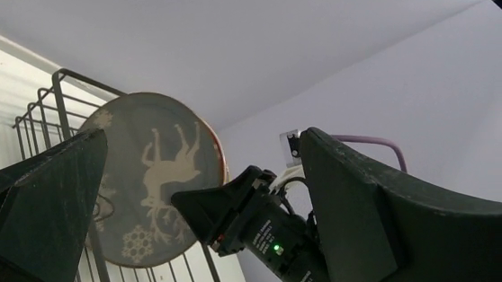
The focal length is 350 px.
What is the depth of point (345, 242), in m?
0.099
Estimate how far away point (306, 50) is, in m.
0.894
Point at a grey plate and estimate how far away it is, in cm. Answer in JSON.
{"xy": [165, 152], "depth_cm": 43.3}
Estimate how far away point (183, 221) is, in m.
0.414
